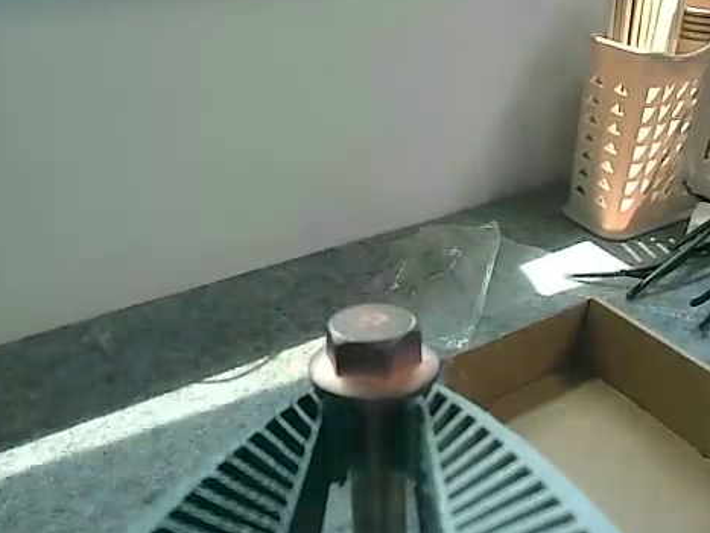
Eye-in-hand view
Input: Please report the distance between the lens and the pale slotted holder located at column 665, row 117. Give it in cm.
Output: Depth: 54 cm.
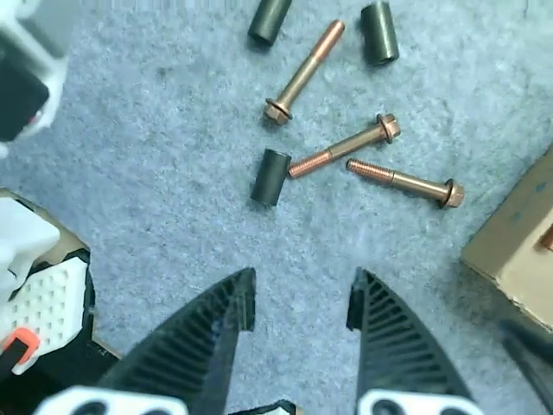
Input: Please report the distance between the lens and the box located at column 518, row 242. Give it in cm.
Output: Depth: 21 cm.
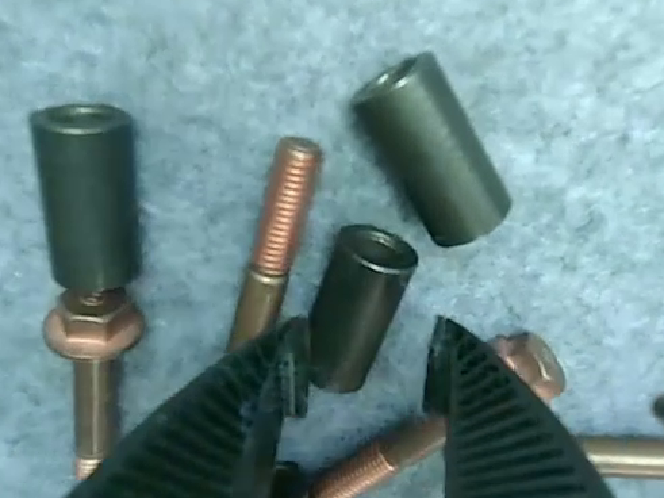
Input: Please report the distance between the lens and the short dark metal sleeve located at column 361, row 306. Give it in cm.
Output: Depth: 13 cm.
